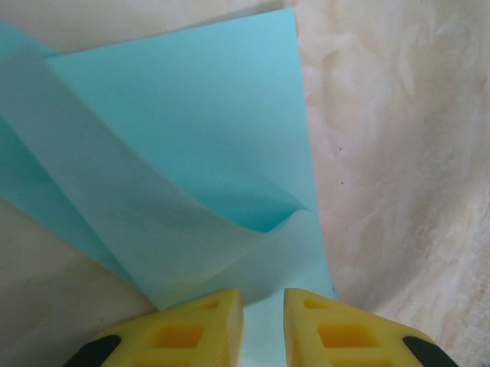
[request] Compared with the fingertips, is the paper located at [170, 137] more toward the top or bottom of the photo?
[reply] top
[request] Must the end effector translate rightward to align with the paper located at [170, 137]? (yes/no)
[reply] no
